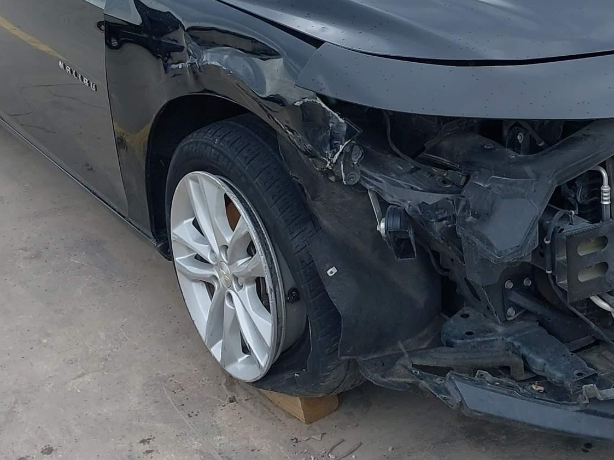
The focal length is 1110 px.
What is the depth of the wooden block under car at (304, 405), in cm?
300.4
